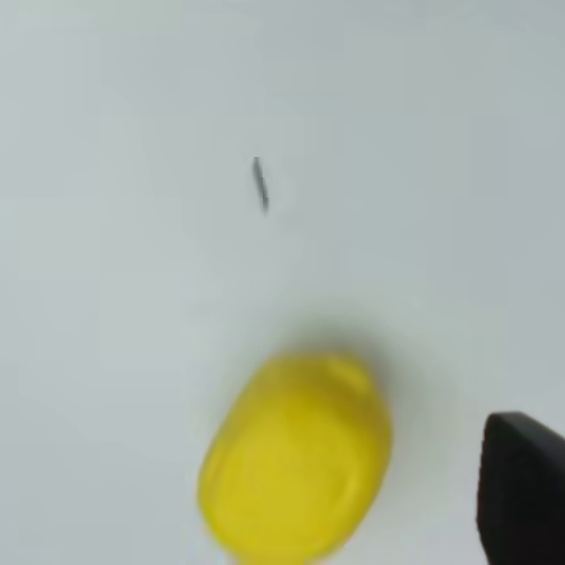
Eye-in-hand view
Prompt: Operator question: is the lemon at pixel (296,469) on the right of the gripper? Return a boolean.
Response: True

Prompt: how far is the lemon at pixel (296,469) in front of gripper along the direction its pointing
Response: 4.5 inches along the approach axis.

